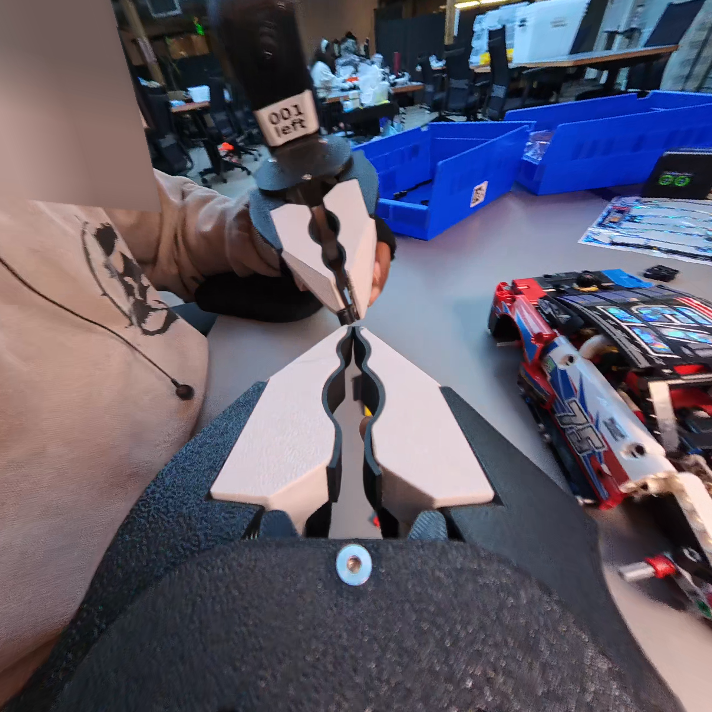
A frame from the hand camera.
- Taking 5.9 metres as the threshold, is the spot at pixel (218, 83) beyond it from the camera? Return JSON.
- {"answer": false}
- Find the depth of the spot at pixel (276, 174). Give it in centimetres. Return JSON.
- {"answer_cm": 21.3}
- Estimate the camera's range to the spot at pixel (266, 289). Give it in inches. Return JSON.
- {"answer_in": 14.1}
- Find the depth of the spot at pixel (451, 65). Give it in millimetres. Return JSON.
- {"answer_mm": 3572}
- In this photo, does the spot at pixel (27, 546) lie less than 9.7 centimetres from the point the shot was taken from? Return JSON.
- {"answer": false}
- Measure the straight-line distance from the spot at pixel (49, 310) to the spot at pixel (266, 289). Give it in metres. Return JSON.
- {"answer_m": 0.195}
